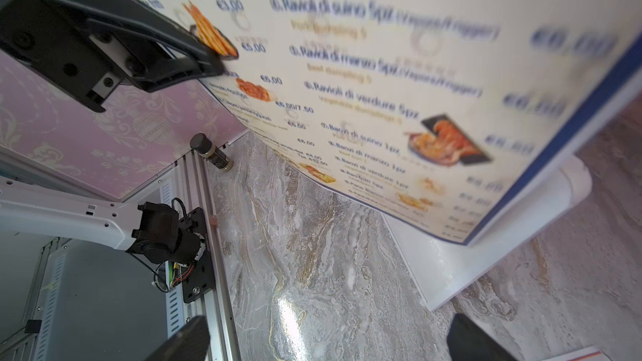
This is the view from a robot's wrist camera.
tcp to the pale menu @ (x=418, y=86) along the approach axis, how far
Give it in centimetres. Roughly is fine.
4 cm
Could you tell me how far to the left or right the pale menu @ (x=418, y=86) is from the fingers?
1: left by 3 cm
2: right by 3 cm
2
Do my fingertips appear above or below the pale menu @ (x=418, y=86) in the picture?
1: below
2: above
1
